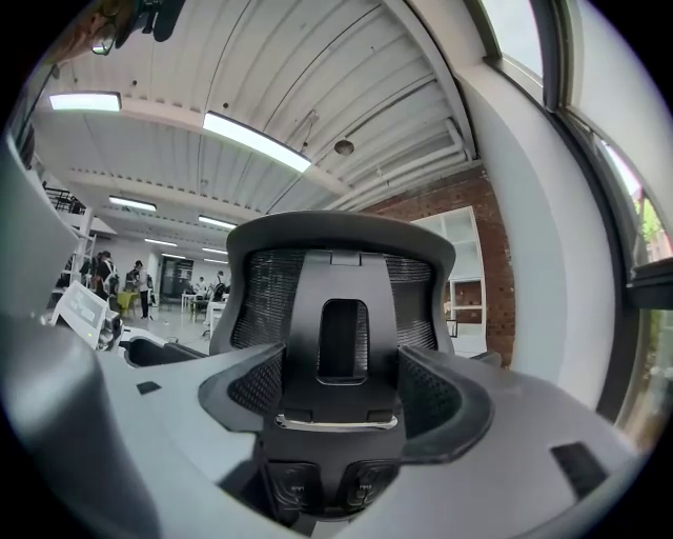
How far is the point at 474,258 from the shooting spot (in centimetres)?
125.7

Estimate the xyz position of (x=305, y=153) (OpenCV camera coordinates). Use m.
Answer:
(-0.429, -1.534, 1.869)

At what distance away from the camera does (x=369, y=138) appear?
1607mm

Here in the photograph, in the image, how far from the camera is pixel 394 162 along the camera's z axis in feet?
6.425

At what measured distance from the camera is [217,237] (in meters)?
3.758

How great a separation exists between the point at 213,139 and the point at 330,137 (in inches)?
59.91

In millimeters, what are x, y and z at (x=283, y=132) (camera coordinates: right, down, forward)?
(-640, -1599, 1507)

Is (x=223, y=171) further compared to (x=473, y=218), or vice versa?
(x=223, y=171)

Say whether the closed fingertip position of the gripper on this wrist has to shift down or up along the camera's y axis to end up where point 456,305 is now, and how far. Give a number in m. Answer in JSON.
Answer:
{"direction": "down", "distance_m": 0.357}

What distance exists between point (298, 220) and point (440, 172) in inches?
86.70

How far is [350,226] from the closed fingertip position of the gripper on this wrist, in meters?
0.089

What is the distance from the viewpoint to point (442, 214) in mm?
1384

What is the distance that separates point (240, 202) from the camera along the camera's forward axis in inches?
116.81

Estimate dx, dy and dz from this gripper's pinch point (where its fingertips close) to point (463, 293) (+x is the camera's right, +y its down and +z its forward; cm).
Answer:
(130.3, 22.3, 126.8)

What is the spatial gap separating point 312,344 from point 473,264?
1.768 meters

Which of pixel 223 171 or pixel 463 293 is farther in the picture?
pixel 223 171

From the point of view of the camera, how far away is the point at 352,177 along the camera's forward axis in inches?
92.38

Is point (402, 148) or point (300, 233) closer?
point (300, 233)

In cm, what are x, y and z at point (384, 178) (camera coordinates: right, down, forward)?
(59.3, -110.7, 181.0)

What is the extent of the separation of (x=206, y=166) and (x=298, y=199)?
1.743 m

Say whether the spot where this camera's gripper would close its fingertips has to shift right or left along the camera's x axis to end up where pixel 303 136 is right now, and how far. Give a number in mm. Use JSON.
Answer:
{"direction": "left", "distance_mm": 404}

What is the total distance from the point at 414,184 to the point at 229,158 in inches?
103.59

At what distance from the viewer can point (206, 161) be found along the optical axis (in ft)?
5.660

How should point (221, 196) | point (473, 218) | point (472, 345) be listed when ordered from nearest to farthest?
point (472, 345), point (473, 218), point (221, 196)

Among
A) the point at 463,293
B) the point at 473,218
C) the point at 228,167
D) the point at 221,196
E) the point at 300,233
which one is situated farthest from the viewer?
the point at 221,196

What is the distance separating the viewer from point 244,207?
10.437ft

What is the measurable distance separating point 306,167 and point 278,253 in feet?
6.488
